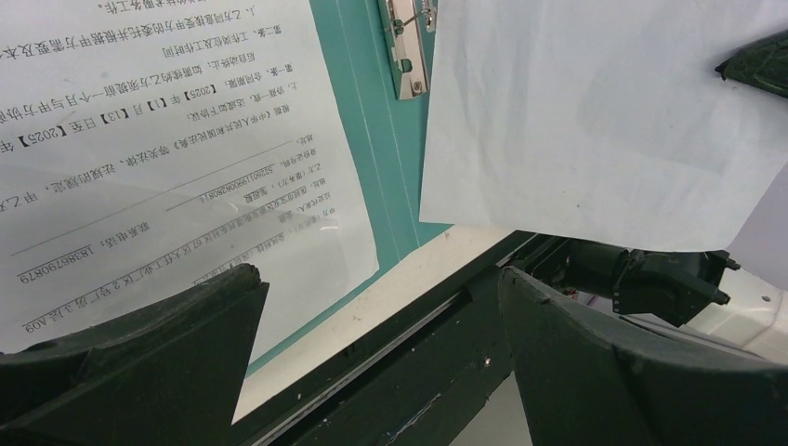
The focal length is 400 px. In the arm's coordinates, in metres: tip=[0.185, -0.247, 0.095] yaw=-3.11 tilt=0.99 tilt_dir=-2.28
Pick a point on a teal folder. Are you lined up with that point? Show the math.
Teal folder: at (384, 121)
Spot straight below the gripper: (265, 235)
Offset right in the picture ≈ 0.082 m
Offset up in the picture ≈ 0.059 m
Picture right, in the arm's axes = (cos(yaw), sin(yaw)) = (cos(-3.11), sin(-3.11)) = (-1.000, -0.032)
Picture up, in the arm's axes = (-sin(yaw), cos(yaw)) = (0.032, -1.000)
Move = offset right × picture right + offset up × picture up = 0.082 × (-1.000, -0.032) + 0.059 × (0.032, -1.000) = (-0.080, -0.062) m
New position = tip + move = (0.185, -0.247) + (-0.080, -0.062) = (0.105, -0.309) m
Length of the move = √((-0.080)² + (-0.062)²) = 0.101 m
Lined up (within 0.02 m)? 0.101 ≥ 0.02, so no
